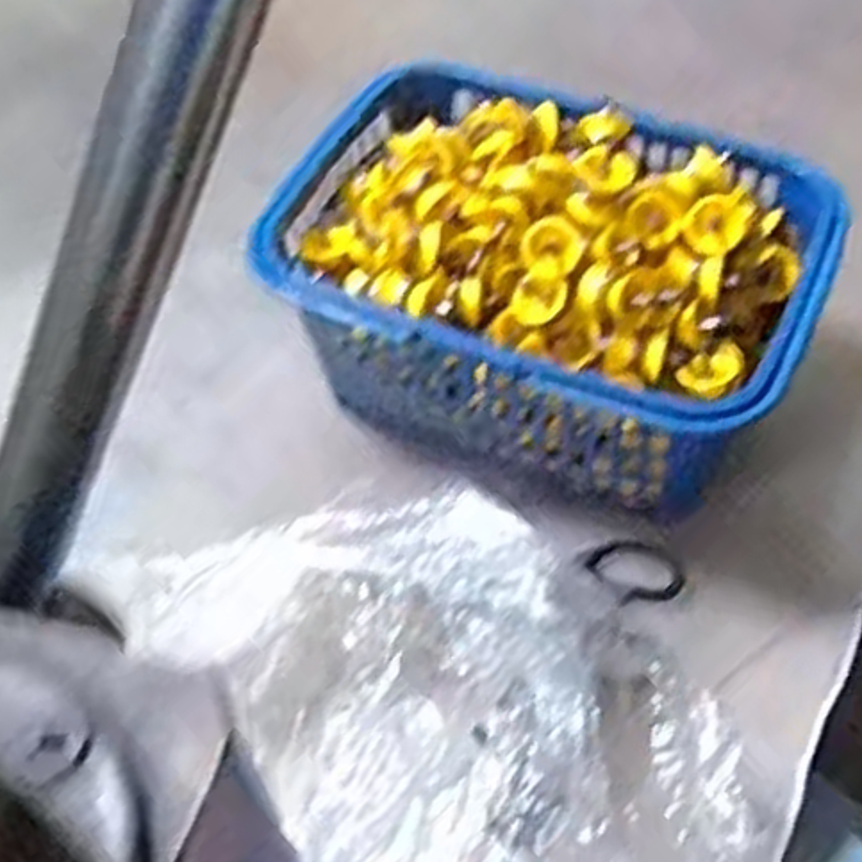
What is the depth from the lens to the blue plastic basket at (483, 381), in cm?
58.8
